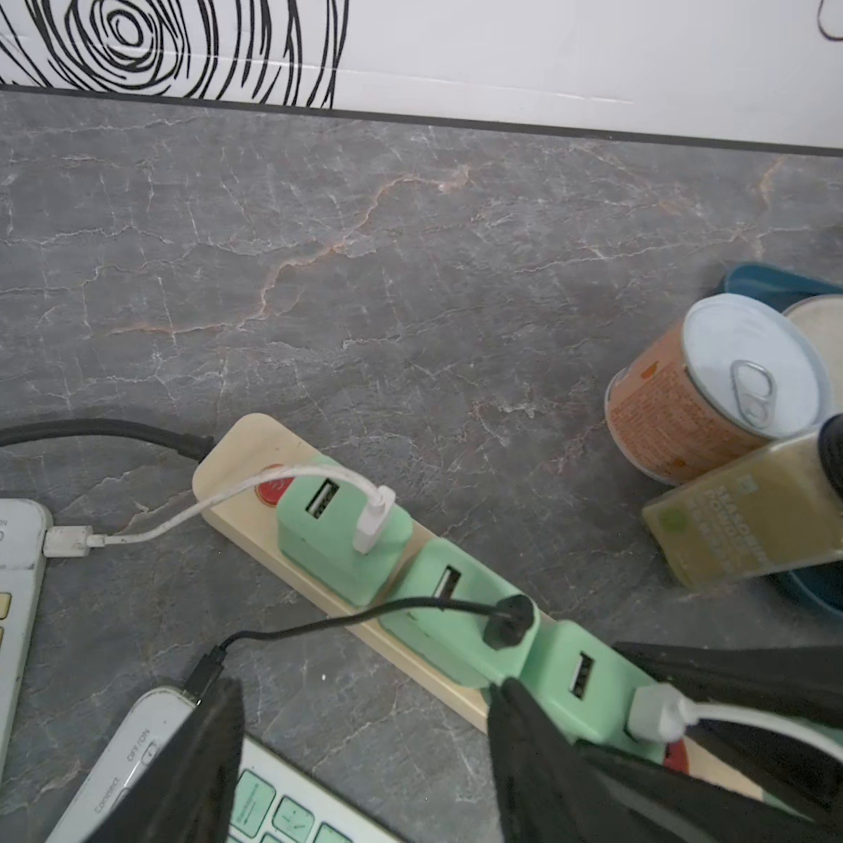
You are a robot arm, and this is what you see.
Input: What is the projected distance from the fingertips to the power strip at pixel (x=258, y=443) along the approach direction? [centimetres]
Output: 11.6
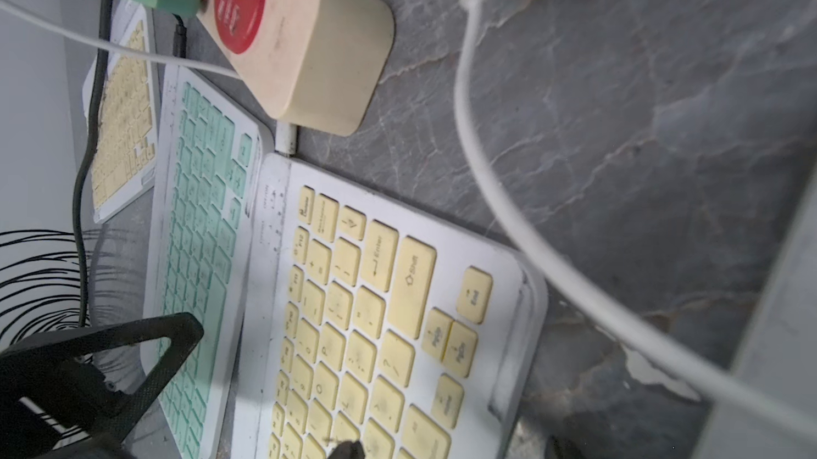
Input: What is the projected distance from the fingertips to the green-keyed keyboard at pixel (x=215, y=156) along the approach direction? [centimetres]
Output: 14.5
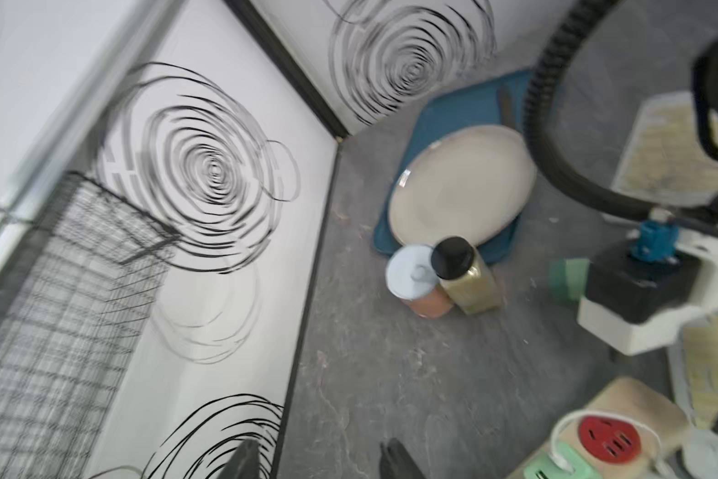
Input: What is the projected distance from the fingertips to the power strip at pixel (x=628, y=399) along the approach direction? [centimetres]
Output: 11.7
